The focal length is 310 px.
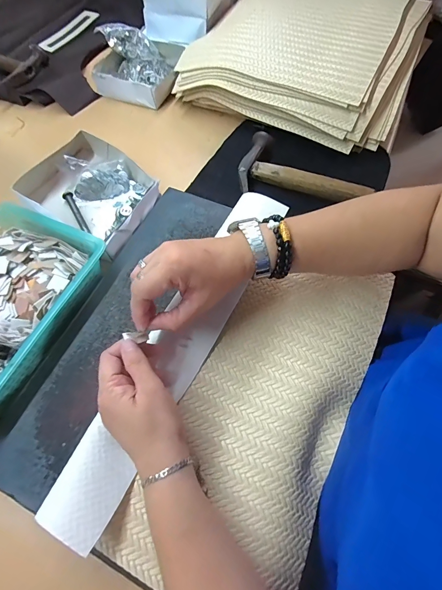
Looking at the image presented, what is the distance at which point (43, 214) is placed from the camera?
401 mm

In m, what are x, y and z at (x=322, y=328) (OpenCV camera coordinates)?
(0.114, 0.037, 0.352)

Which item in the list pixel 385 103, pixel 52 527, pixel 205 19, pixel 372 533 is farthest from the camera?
pixel 205 19

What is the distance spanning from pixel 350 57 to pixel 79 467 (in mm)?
765

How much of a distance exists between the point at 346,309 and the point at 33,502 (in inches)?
14.66

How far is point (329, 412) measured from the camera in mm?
326

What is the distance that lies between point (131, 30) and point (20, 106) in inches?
9.71

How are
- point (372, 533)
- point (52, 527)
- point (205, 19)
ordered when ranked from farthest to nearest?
point (205, 19) > point (52, 527) > point (372, 533)

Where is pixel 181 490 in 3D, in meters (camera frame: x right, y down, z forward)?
(-0.031, 0.155, 0.248)

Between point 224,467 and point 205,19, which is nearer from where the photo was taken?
point 224,467

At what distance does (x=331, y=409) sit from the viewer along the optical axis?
1.070 feet

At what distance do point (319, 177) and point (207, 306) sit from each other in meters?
0.28

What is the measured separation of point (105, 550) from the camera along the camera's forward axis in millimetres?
273

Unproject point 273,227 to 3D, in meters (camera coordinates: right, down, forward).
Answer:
(0.051, -0.066, 0.309)

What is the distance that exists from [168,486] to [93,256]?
265 mm

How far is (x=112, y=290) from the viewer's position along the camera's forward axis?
0.39 m

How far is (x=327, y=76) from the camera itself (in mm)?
601

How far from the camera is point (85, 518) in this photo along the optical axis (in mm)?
260

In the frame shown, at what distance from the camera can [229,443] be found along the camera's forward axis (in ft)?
1.01

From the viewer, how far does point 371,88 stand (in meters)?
0.46

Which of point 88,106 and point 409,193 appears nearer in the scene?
point 409,193

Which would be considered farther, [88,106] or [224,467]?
[88,106]

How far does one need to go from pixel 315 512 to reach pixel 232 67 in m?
0.60
